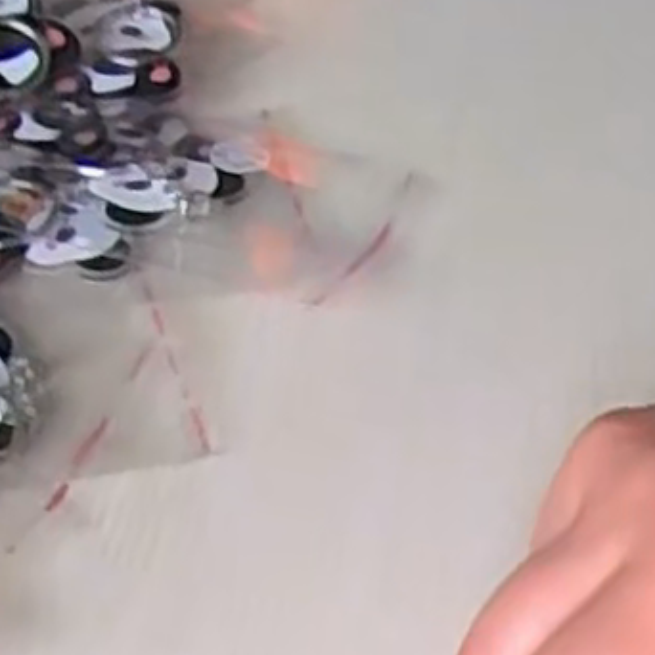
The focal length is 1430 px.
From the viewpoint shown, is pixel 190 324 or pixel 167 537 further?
pixel 190 324

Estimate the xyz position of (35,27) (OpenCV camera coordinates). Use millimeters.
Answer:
(-76, -78, 376)

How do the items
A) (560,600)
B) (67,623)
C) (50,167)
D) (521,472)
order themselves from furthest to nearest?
1. (50,167)
2. (521,472)
3. (67,623)
4. (560,600)

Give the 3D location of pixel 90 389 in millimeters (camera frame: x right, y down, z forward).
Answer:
(-53, 14, 324)

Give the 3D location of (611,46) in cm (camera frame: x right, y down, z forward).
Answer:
(8.4, -8.3, 42.1)

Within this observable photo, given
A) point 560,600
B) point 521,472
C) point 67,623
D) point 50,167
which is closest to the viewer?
point 560,600

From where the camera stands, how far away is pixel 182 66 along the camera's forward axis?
38.7cm

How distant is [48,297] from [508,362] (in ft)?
0.36

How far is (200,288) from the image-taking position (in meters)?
0.34

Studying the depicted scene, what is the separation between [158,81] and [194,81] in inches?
0.43

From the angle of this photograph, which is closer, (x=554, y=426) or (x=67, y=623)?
(x=67, y=623)

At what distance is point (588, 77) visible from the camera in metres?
0.41

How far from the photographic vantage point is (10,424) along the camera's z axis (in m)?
0.31

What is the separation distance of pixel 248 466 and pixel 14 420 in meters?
0.05

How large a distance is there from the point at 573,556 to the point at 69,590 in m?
0.11

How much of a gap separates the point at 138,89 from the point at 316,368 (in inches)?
3.84

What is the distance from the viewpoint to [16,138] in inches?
14.33

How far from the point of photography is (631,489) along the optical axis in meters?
0.24

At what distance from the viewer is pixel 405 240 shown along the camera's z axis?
0.36 metres

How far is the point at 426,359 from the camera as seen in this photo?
0.34 metres

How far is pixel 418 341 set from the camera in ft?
1.11

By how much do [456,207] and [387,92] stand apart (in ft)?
0.15

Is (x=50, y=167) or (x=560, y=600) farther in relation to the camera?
(x=50, y=167)
